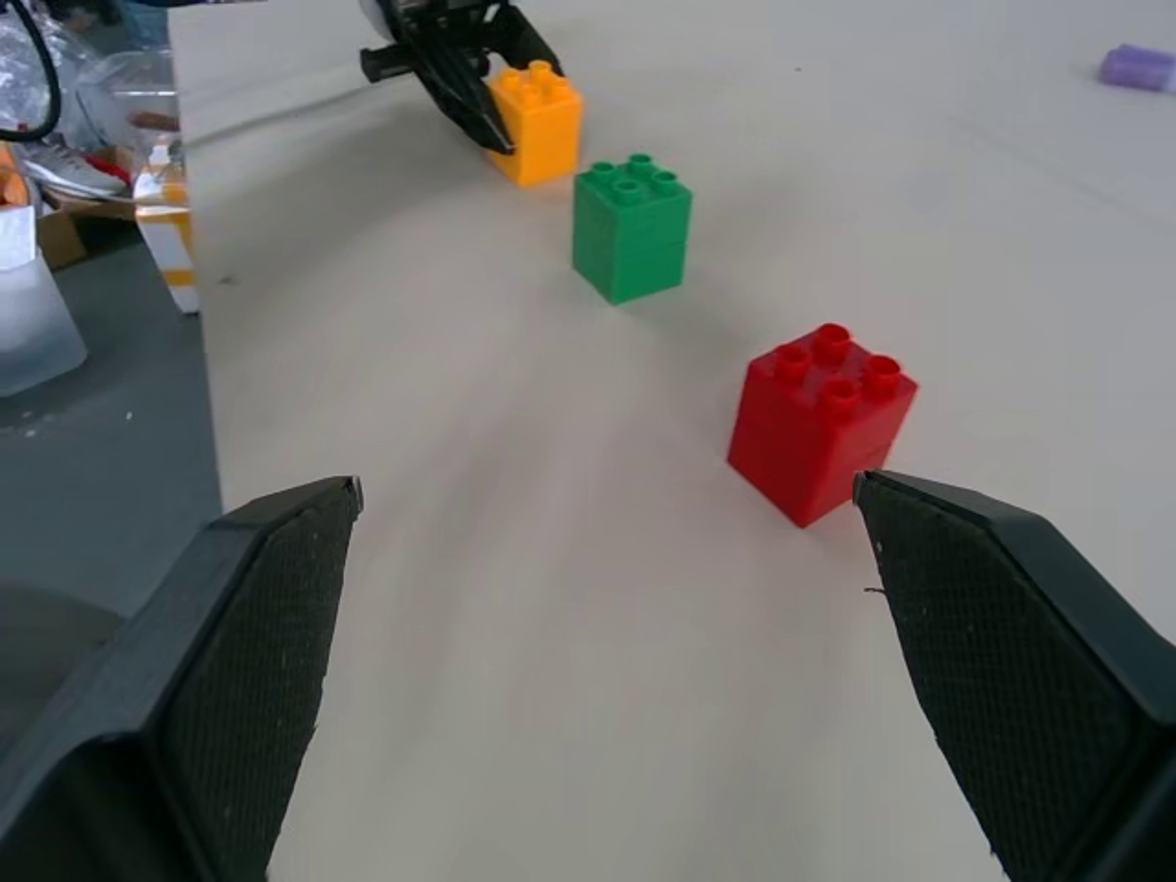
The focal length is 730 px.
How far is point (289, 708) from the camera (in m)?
0.076
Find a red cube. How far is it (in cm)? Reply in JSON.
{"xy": [822, 408], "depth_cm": 18.1}
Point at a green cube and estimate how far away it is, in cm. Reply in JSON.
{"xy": [631, 234], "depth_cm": 25.6}
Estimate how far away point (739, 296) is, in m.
0.281
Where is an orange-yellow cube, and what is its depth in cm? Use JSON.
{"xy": [541, 109], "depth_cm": 31.6}
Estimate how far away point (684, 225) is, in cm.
26.4
